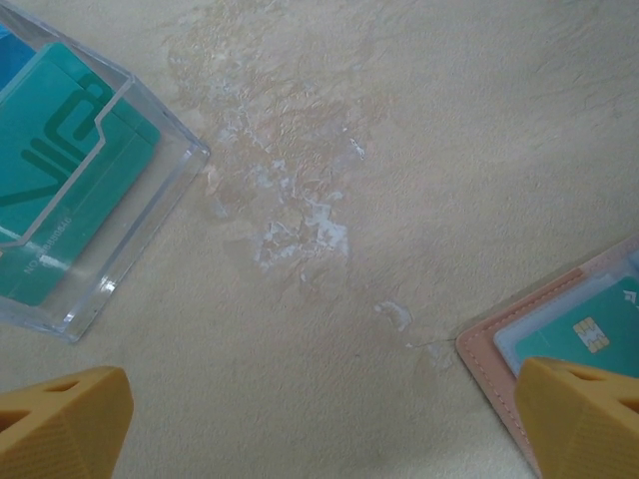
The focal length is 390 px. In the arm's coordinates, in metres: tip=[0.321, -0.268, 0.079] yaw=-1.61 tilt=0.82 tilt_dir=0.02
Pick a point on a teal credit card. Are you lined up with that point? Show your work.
Teal credit card: at (595, 334)
Spot straight below the gripper: (328, 380)
Offset right in the image ≈ 0.099 m
Offset up in the image ≈ 0.016 m
Image right, in the arm's axes = (cos(yaw), sin(yaw)) = (cos(-1.61), sin(-1.61)) = (-0.039, -0.999)
Image up, in the arm's axes = (-sin(yaw), cos(yaw)) = (0.999, -0.039)
Move = offset right × image right + offset up × image up = 0.099 × (-0.039, -0.999) + 0.016 × (0.999, -0.039) = (0.012, -0.100) m
Goal = tip + move = (0.321, -0.268) + (0.012, -0.100) = (0.333, -0.368) m
Length of the move = √(0.012² + (-0.100)²) = 0.101 m
Lined up (within 0.02 m)? 0.101 ≥ 0.02, so no
